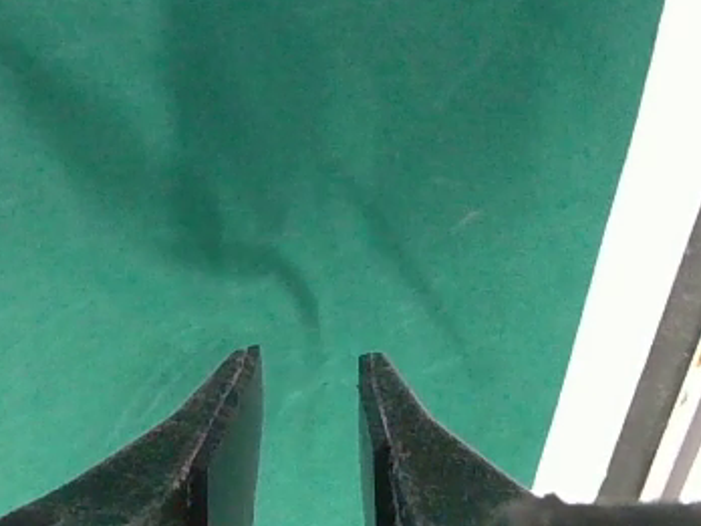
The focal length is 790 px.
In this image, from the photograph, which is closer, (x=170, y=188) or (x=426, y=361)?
(x=170, y=188)

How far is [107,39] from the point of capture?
15.1cm

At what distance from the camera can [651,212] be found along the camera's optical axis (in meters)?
0.186

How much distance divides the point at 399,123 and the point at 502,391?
0.255ft

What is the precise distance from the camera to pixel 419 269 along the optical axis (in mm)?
184

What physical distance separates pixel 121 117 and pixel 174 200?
0.020 m

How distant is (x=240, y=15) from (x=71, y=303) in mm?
74

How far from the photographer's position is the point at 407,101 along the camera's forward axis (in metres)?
0.165

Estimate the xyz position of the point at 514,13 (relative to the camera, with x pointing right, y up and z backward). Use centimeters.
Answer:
(3.3, 5.0, -16.0)

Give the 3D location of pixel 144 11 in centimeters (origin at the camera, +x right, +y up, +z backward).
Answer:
(-3.9, 4.8, -15.0)

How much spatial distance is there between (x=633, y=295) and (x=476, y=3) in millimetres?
84

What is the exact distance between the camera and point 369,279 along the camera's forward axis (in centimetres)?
18.3

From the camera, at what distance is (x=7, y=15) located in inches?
5.77

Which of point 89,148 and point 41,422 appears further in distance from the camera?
point 41,422

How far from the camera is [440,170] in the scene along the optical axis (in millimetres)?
173

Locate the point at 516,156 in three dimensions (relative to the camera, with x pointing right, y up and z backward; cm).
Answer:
(3.6, 2.3, -17.4)

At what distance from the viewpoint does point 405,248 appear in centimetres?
18.1

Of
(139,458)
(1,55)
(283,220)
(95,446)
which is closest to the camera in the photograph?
(139,458)

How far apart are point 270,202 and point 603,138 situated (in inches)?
2.94

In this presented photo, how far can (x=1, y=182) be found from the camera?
0.528ft

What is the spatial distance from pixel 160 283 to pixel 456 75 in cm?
7.9

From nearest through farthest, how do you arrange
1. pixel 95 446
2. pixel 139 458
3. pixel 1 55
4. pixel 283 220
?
pixel 139 458 < pixel 1 55 < pixel 283 220 < pixel 95 446
